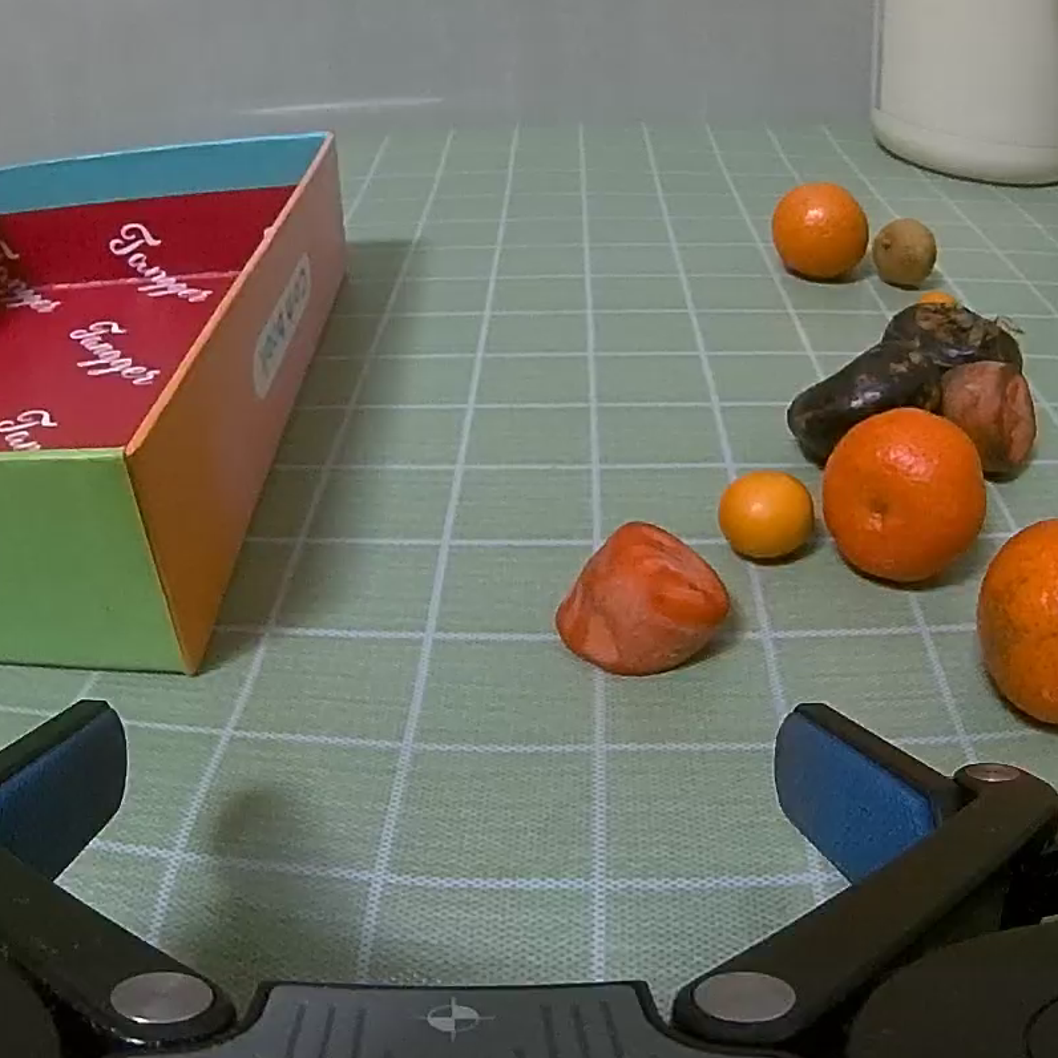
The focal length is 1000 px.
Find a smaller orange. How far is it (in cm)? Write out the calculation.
Location: (768, 509)
Edges: (766, 471), (766, 560)
Apparent span = 560 - 471 = 89 px
Physical span ≈ 2.1 cm
Distance = focal length × physical span / apparent span = 1000 × 2.1 / 89 = 23.6 cm
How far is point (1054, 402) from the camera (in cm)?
28.8
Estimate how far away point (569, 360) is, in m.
0.332
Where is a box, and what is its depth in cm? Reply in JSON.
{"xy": [37, 492], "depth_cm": 18.5}
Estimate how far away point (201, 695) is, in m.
0.210
